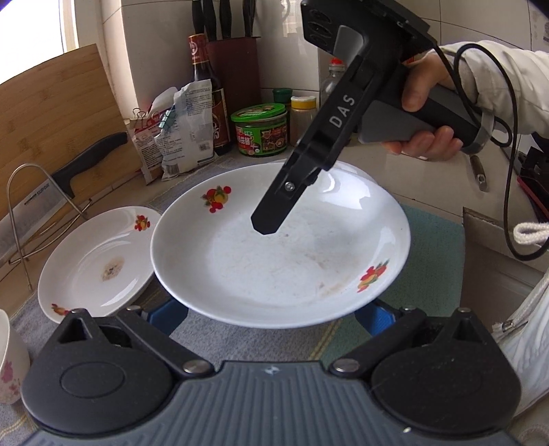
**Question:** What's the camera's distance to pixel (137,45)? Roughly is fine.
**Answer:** 33 centimeters

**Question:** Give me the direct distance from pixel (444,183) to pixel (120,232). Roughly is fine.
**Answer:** 48 centimeters

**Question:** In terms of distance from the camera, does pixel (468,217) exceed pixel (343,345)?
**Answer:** Yes

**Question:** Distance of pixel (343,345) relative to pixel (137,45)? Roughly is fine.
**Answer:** 54 centimeters

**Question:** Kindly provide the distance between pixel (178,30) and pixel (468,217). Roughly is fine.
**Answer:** 62 centimeters

